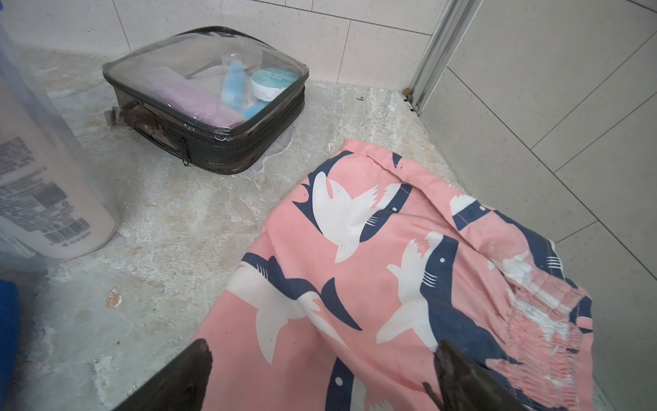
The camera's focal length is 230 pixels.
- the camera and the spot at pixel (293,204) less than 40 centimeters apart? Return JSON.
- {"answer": true}
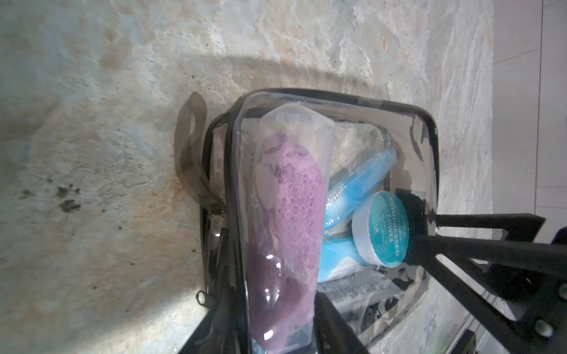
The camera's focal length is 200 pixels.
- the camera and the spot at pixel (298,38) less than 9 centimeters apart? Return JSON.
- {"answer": false}
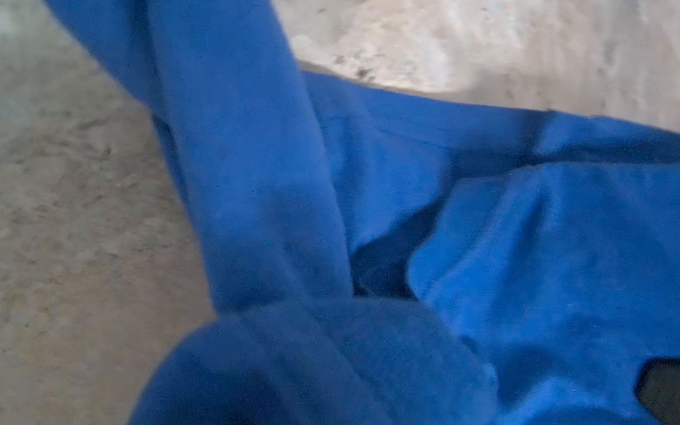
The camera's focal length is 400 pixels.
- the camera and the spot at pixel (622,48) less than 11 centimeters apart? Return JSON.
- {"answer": false}
